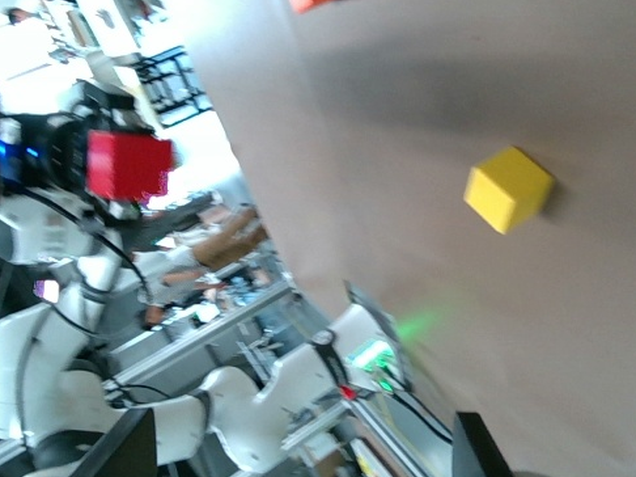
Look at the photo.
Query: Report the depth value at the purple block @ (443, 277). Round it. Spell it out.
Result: Purple block not visible
Query: Camera-to-red block @ (128, 168) range? Round it. Spell it out.
Result: Forty-two centimetres
